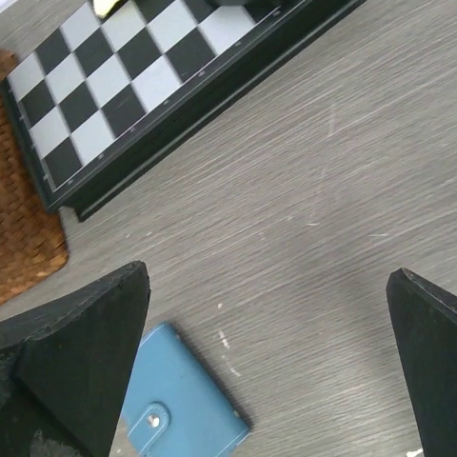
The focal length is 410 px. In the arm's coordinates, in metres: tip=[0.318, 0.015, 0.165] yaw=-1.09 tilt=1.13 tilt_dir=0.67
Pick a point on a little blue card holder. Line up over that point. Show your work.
Little blue card holder: at (179, 414)
Going straight down, the gripper lands at: (350, 297)
Error right in the image ~ -0.124 m
Error up in the image ~ -0.083 m
Image right, in the arm's axes = (cos(yaw), sin(yaw)) = (cos(-1.09), sin(-1.09)) = (0.462, -0.887)
Image up, in the arm's axes = (-sin(yaw), cos(yaw)) = (0.887, 0.462)
Move = error right * image right + error up * image up = -0.124 * (0.462, -0.887) + (-0.083) * (0.887, 0.462) = (-0.131, 0.072) m
Goal = tip + move = (0.318, 0.015) + (-0.131, 0.072) = (0.187, 0.087) m
Length of the move = sqrt((-0.131)**2 + 0.072**2) = 0.149 m
Lined up already (within 0.02 m)? 0.149 >= 0.02, so no
